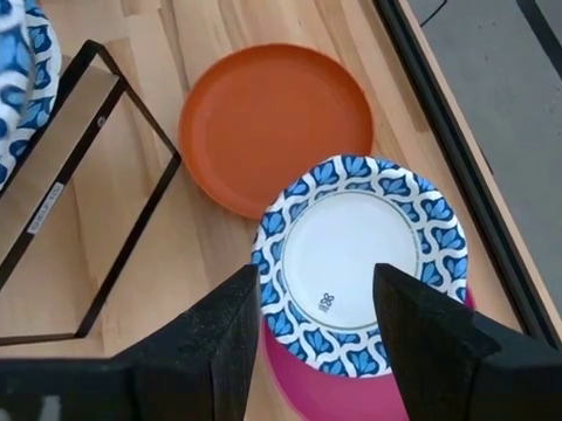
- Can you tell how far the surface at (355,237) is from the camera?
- around 36.0 centimetres
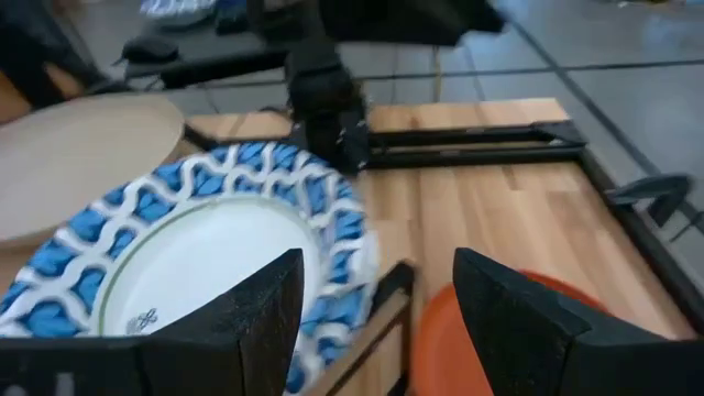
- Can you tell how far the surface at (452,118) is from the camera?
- around 62.0 centimetres
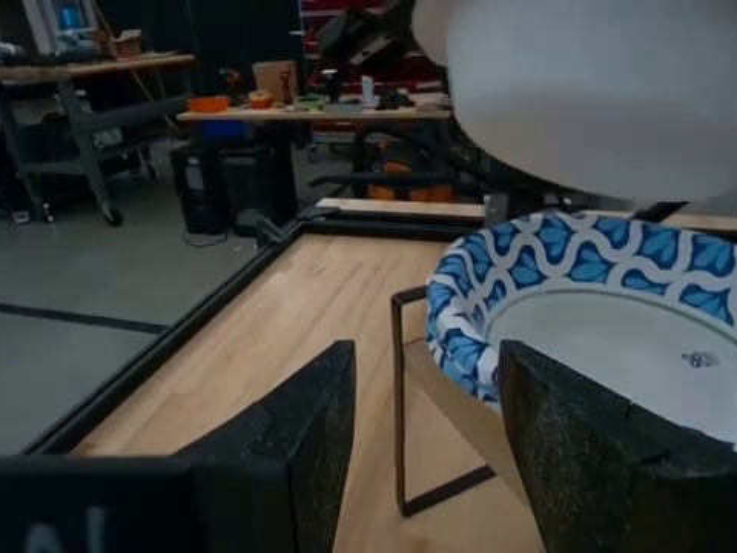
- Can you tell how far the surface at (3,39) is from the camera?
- around 387.7 centimetres
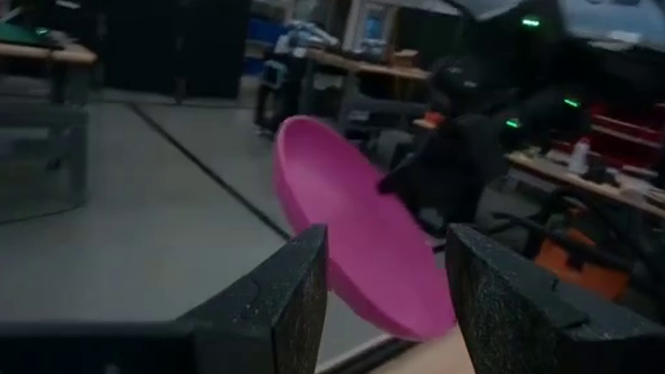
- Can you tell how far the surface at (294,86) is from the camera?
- around 434.4 centimetres
